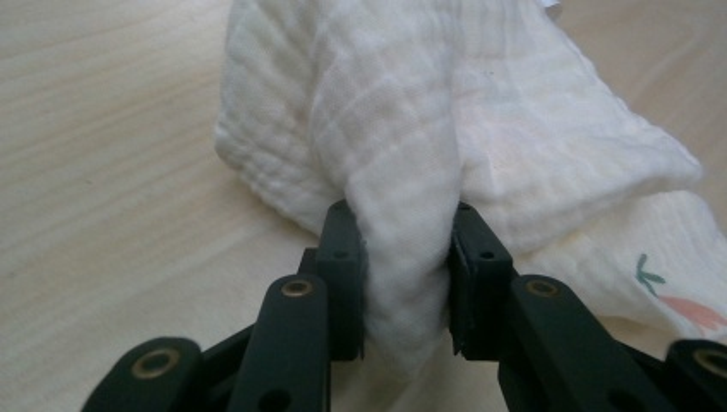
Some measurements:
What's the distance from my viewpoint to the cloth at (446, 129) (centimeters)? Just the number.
9.1
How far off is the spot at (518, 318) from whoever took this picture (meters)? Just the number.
0.064
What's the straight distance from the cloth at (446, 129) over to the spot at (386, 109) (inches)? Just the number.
0.6
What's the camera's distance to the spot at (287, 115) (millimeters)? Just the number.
96
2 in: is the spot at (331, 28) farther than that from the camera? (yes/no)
yes
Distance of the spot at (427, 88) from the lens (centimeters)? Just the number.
8.9
